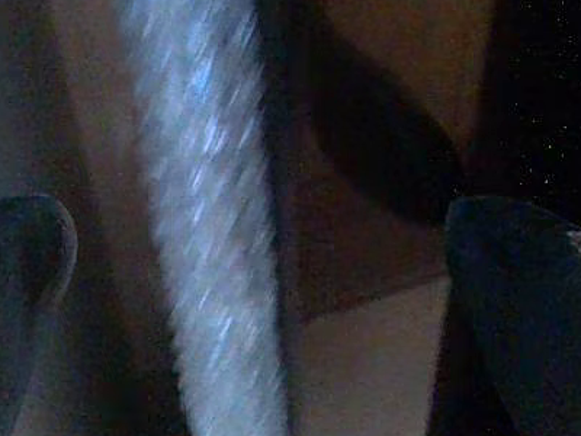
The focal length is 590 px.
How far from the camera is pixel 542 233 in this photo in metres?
0.08

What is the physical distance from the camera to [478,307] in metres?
0.09

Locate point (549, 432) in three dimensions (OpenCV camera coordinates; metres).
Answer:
(0.032, 0.027, 0.079)

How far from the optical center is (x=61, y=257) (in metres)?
0.10

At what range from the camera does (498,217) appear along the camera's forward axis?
8.9cm

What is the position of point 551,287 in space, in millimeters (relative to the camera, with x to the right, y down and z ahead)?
(32, 8, 76)

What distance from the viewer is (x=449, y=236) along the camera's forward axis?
0.10m

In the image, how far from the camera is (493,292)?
89mm

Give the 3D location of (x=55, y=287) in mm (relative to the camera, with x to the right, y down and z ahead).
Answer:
(-38, 11, 93)

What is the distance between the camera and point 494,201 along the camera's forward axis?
0.09 meters

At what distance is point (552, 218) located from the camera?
0.08 metres

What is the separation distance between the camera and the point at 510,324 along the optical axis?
0.09 metres
